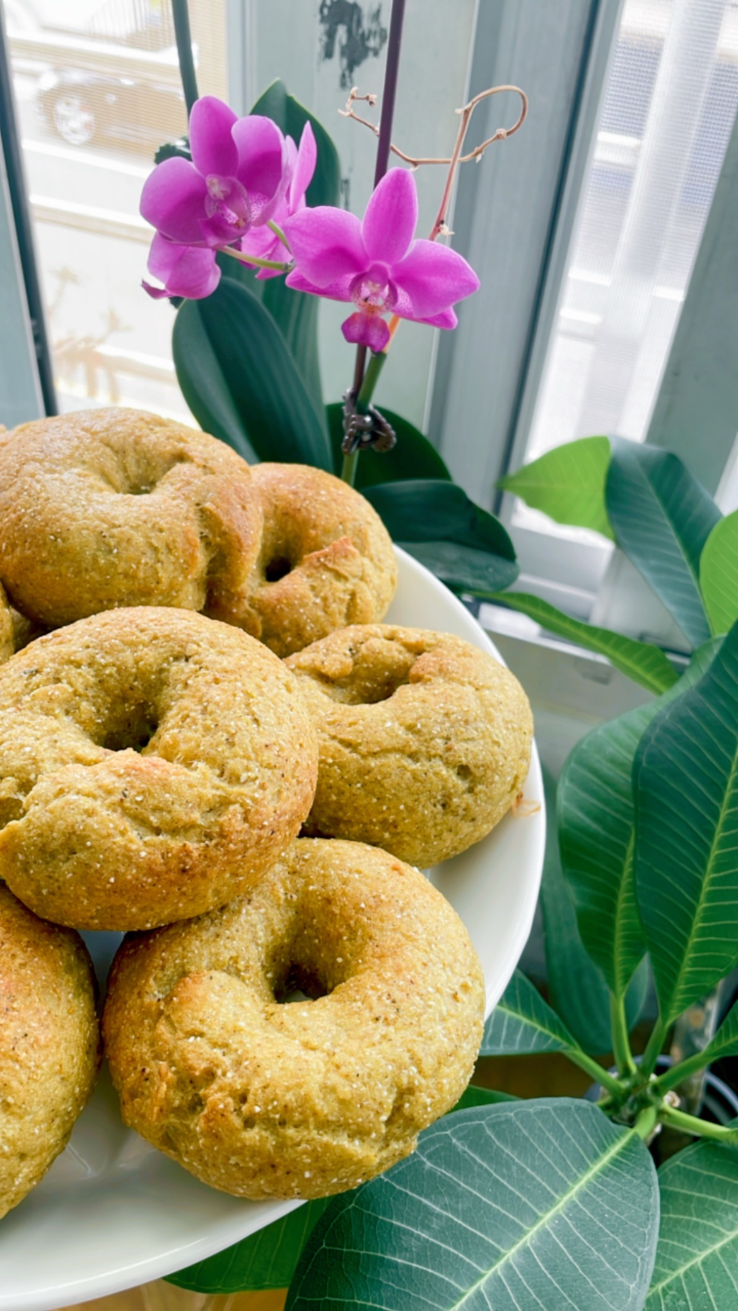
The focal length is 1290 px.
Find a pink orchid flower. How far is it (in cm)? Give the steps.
Position in the image: (214, 195)
Opposite edges: (156, 292), (257, 115)
Size in pixels = sqrt((257 - 156)^2 + (292 - 115)^2) = 204 px
Real size: about 6.5 cm
Depth = focal length * real size / size in pixels = 1290 * 6.5 / 204 = 41.1 cm
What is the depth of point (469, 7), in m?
0.535
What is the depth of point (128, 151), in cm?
60.1
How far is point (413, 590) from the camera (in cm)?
47.9
